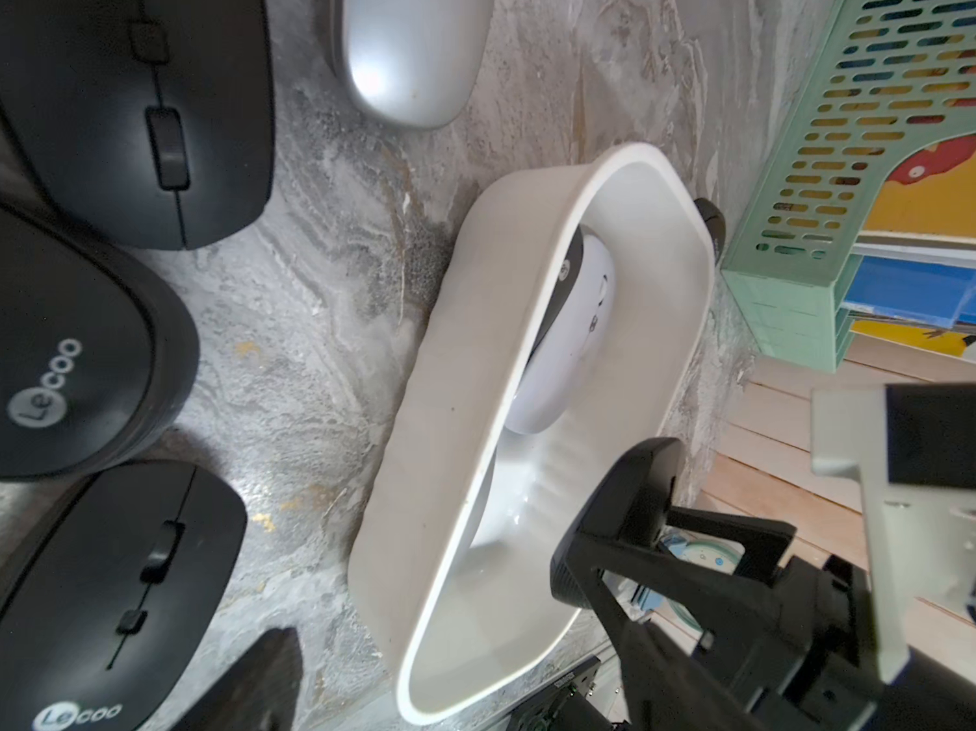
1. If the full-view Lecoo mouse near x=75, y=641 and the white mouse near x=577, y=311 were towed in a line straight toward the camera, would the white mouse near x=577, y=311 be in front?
no
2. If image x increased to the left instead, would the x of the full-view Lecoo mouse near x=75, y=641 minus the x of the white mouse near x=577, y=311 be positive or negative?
positive
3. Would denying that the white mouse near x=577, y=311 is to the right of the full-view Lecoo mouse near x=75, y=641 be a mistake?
yes
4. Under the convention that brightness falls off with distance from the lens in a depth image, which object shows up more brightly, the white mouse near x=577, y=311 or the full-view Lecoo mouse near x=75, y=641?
the full-view Lecoo mouse
